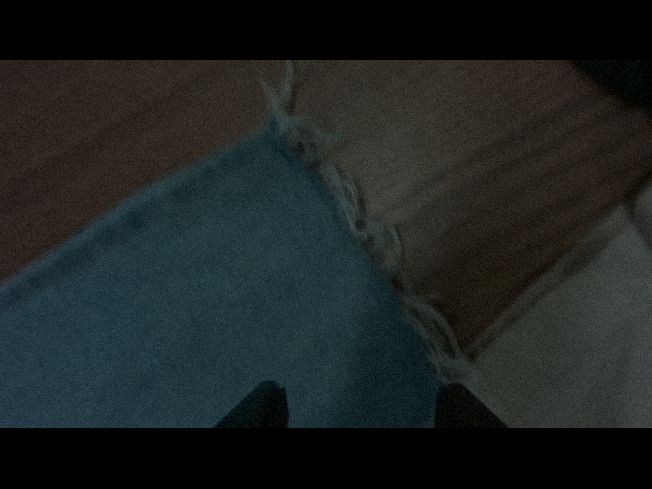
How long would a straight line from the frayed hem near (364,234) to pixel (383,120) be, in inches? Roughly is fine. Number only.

2

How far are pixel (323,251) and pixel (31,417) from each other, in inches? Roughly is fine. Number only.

6

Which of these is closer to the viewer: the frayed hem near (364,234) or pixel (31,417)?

frayed hem near (364,234)

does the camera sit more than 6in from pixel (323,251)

Yes

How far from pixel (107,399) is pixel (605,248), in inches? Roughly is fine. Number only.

9

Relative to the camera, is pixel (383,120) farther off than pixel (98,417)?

No

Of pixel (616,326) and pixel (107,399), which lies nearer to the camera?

pixel (616,326)

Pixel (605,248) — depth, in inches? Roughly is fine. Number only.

6

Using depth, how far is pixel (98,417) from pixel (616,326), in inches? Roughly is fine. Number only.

9

